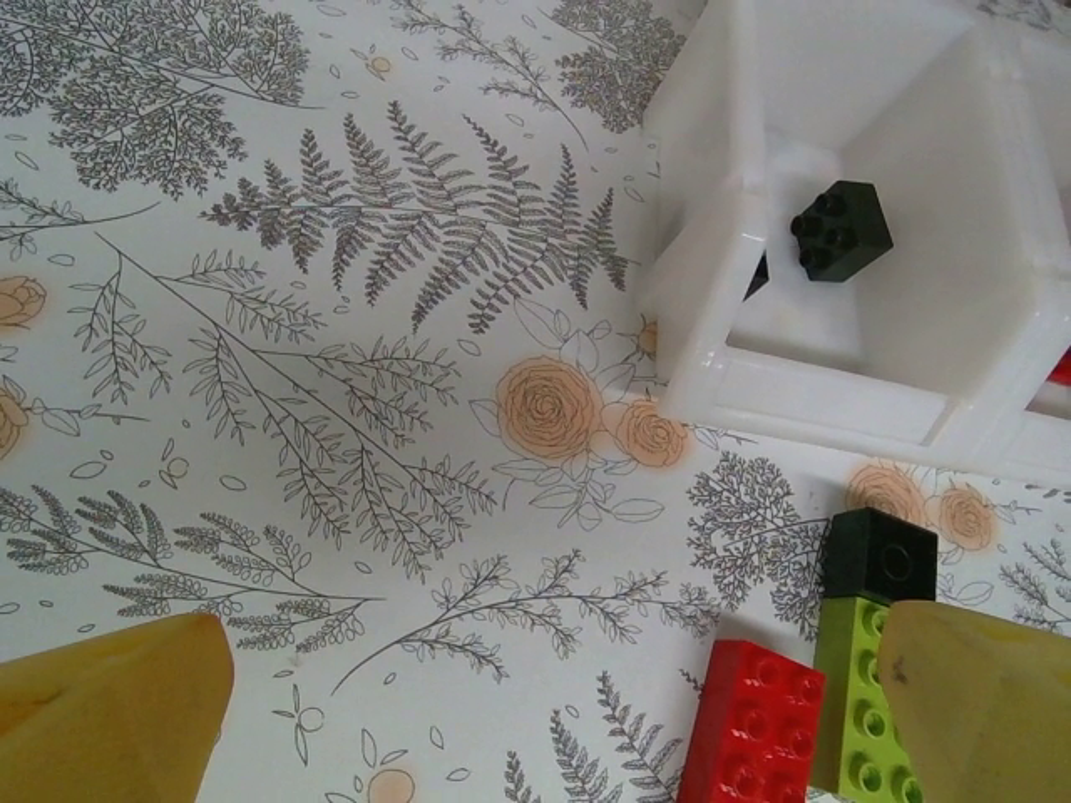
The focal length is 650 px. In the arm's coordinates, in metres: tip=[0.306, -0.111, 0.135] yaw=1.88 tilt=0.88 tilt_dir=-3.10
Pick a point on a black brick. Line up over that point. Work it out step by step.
Black brick: pixel (879, 556)
Going straight down, the gripper lands at: (431, 656)
Gap right in the image ~ 0.153 m
Gap up in the image ~ 0.032 m
Image right, in the arm's axes = (cos(yaw), sin(yaw)) = (cos(1.88), sin(1.88)) = (-0.304, 0.953)
Image up, in the arm's axes = (-sin(yaw), cos(yaw)) = (-0.953, -0.304)
Move = gap right * image right + gap up * image up = 0.153 * (-0.304, 0.953) + 0.032 * (-0.953, -0.304) = (-0.077, 0.136) m
Target = tip + move = (0.306, -0.111) + (-0.077, 0.136) = (0.229, 0.025) m
Distance to move = sqrt((-0.077)**2 + 0.136**2) = 0.156 m
Lined up already (within 0.02 m)? 0.156 >= 0.02, so no
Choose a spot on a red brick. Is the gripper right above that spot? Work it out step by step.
Red brick: pixel (753, 728)
Going straight down, the gripper lands at: (431, 656)
Gap right in the image ~ 0.097 m
Gap up in the image ~ -0.022 m
Image right, in the arm's axes = (cos(yaw), sin(yaw)) = (cos(1.88), sin(1.88)) = (-0.304, 0.953)
Image up, in the arm's axes = (-sin(yaw), cos(yaw)) = (-0.953, -0.304)
Move = gap right * image right + gap up * image up = 0.097 * (-0.304, 0.953) + (-0.022) * (-0.953, -0.304) = (-0.009, 0.099) m
Target = tip + move = (0.306, -0.111) + (-0.009, 0.099) = (0.297, -0.012) m
Distance to move = sqrt((-0.009)**2 + 0.099**2) = 0.099 m
Lined up (within 0.02 m)? 0.099 >= 0.02, so no
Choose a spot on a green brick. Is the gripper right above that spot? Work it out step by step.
Green brick: pixel (850, 703)
Going straight down, the gripper lands at: (431, 656)
Gap right in the image ~ 0.136 m
Gap up in the image ~ -0.016 m
Image right, in the arm's axes = (cos(yaw), sin(yaw)) = (cos(1.88), sin(1.88)) = (-0.304, 0.953)
Image up, in the arm's axes = (-sin(yaw), cos(yaw)) = (-0.953, -0.304)
Move = gap right * image right + gap up * image up = 0.136 * (-0.304, 0.953) + (-0.016) * (-0.953, -0.304) = (-0.026, 0.134) m
Target = tip + move = (0.306, -0.111) + (-0.026, 0.134) = (0.280, 0.023) m
Distance to move = sqrt((-0.026)**2 + 0.134**2) = 0.136 m
Lined up (within 0.02 m)? 0.136 >= 0.02, so no
